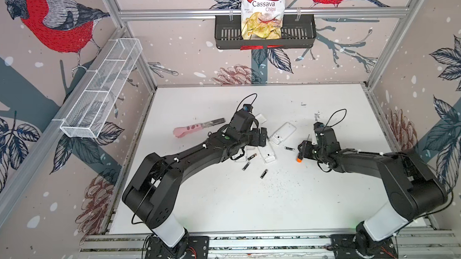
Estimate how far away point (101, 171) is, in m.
0.86
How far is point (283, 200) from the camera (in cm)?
85.5
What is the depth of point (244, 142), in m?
0.75
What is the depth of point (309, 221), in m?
0.83
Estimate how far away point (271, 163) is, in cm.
94.0
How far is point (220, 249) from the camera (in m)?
0.76
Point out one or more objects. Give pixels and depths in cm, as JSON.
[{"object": "Chuba cassava chips bag", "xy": [262, 11], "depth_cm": 86.2}, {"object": "white wire mesh basket", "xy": [101, 87], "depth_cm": 80.0}, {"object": "aluminium base rail", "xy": [105, 248], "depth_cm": 75.9}]
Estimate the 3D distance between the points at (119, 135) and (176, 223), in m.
0.57
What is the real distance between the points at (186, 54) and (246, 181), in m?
0.67
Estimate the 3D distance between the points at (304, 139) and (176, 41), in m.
0.75
